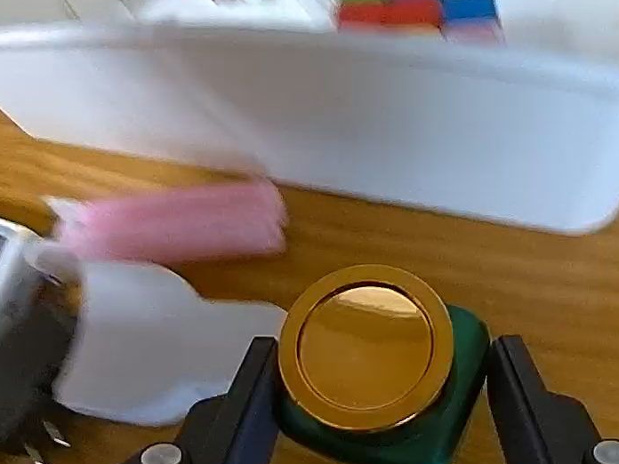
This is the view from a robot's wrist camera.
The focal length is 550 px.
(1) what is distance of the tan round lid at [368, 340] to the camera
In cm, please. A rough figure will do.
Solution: approximately 9 centimetres
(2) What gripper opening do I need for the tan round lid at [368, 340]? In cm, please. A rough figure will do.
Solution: approximately 3 centimetres
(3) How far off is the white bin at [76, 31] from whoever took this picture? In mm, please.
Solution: approximately 148 millimetres
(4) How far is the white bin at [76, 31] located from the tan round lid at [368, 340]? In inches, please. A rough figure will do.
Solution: approximately 5 inches
